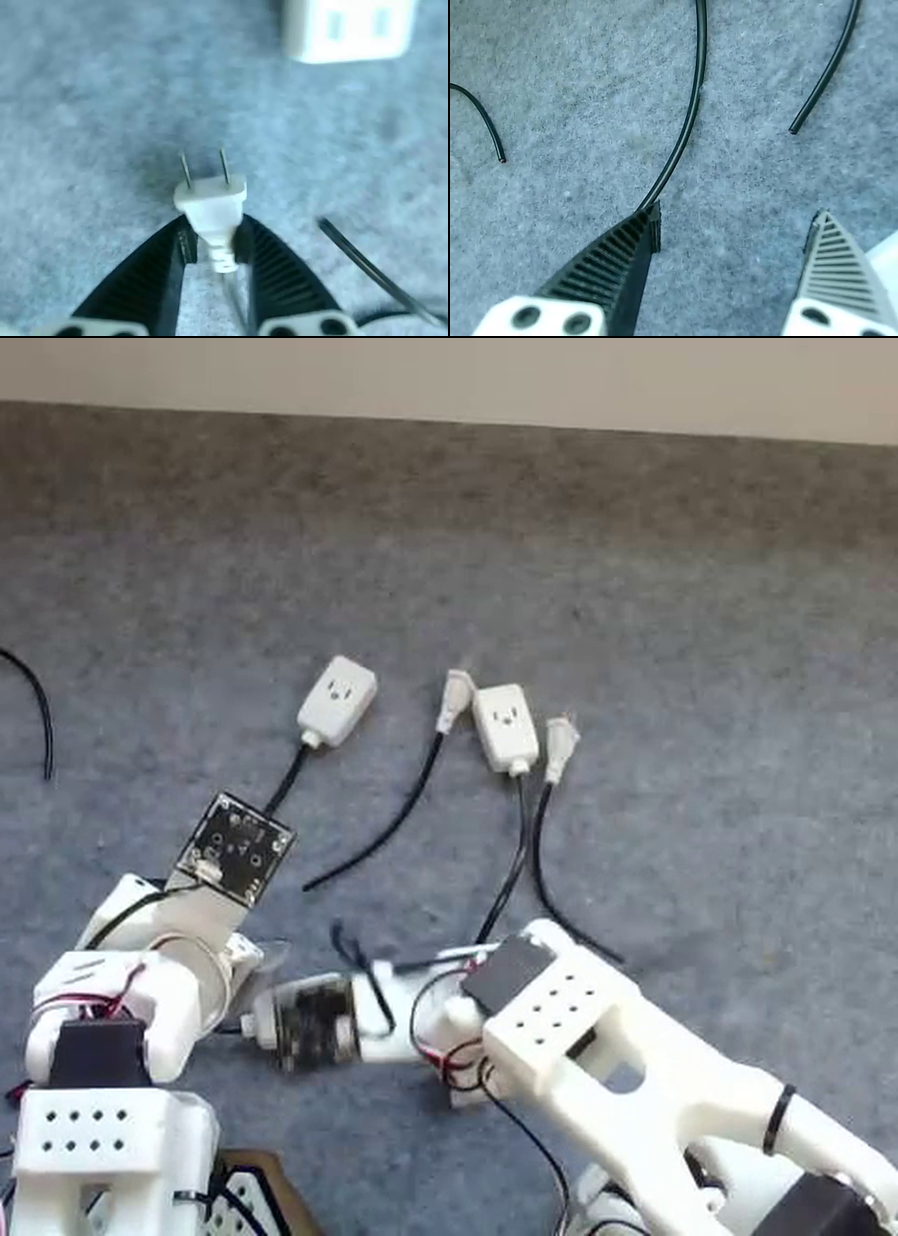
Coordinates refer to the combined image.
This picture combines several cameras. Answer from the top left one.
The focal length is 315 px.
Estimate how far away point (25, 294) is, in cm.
13.0
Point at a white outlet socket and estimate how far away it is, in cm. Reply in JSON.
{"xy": [346, 28], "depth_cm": 8.4}
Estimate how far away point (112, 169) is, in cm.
11.1
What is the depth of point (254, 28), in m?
0.096
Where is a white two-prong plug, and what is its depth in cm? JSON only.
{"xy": [209, 196], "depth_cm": 10.1}
